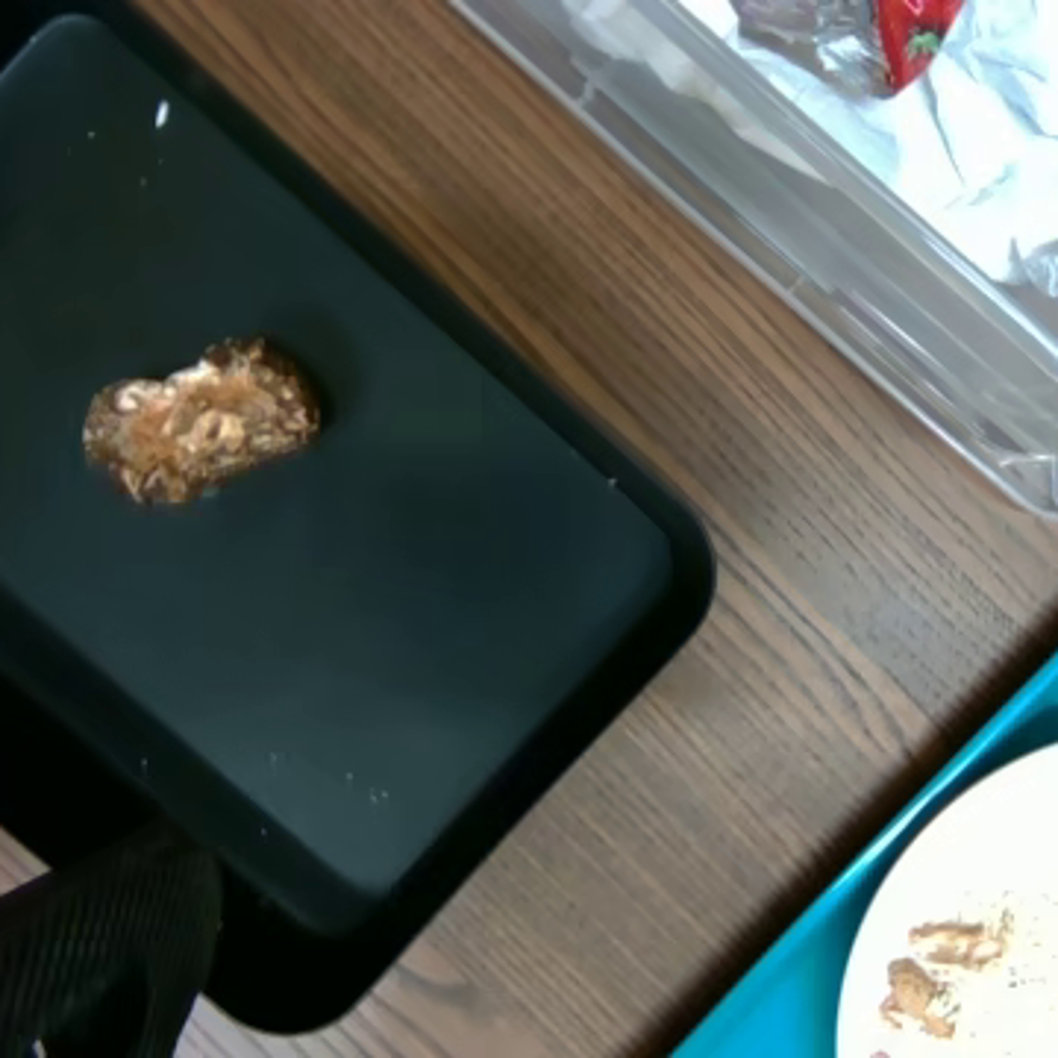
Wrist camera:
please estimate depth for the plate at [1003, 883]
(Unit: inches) 11.7 in
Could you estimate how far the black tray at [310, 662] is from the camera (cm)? 29.4 cm
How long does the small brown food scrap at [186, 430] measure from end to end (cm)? 6.3 cm
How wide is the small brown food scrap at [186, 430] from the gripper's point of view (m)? 0.031 m
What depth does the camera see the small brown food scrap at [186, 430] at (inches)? 10.5 in
